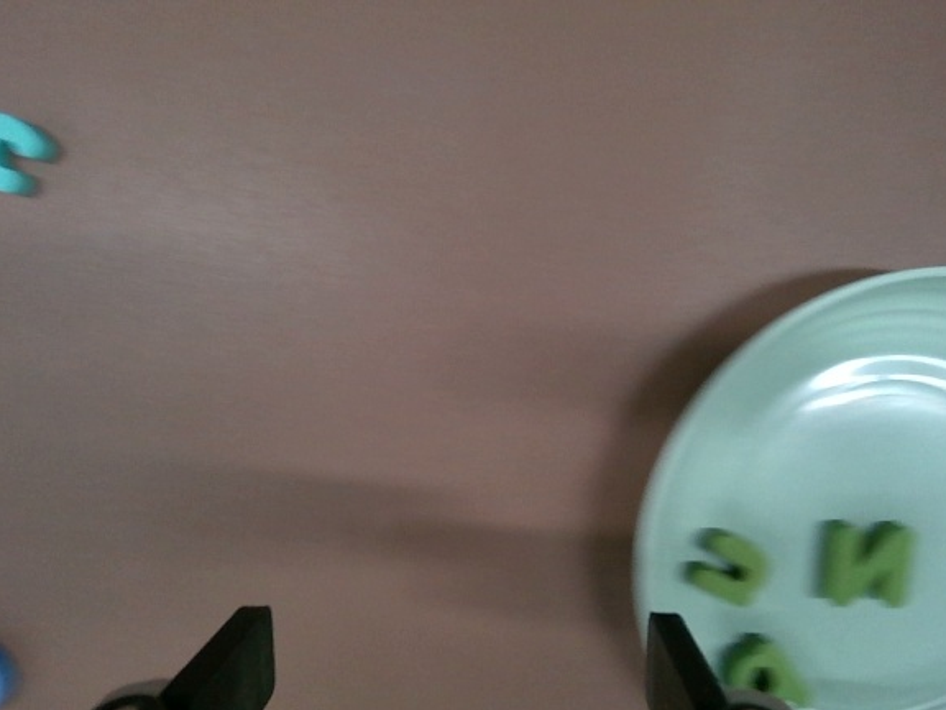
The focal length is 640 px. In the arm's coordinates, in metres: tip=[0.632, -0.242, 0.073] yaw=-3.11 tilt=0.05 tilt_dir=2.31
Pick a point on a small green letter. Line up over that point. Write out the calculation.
Small green letter: pixel (734, 582)
Going straight down, the gripper lands at: (467, 540)
Gap right in the image ≈ 0.100 m
Gap up in the image ≈ -0.015 m
Image right, in the arm's axes = (cos(yaw), sin(yaw)) = (cos(-3.11), sin(-3.11)) = (-1.000, -0.032)
Image up, in the arm's axes = (-sin(yaw), cos(yaw)) = (0.032, -1.000)
Move = gap right * image right + gap up * image up = 0.100 * (-1.000, -0.032) + (-0.015) * (0.032, -1.000) = (-0.100, 0.012) m
New position = tip + move = (0.632, -0.242) + (-0.100, 0.012) = (0.532, -0.230) m
Length of the move = sqrt((-0.100)^2 + 0.012^2) = 0.101 m
Lined up before moving (within 0.02 m)? 0.101 >= 0.02, so no
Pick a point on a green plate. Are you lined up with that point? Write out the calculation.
Green plate: pixel (866, 411)
Going straight down, the gripper lands at: (467, 540)
Gap right in the image ≈ 0.148 m
Gap up in the image ≈ 0.047 m
Image right, in the arm's axes = (cos(yaw), sin(yaw)) = (cos(-3.11), sin(-3.11)) = (-1.000, -0.032)
Image up, in the arm's axes = (-sin(yaw), cos(yaw)) = (0.032, -1.000)
Move = gap right * image right + gap up * image up = 0.148 * (-1.000, -0.032) + 0.047 * (0.032, -1.000) = (-0.146, -0.052) m
New position = tip + move = (0.632, -0.242) + (-0.146, -0.052) = (0.486, -0.294) m
Length of the move = sqrt((-0.146)^2 + (-0.052)^2) = 0.155 m
Lined up (within 0.02 m)? 0.155 >= 0.02, so no
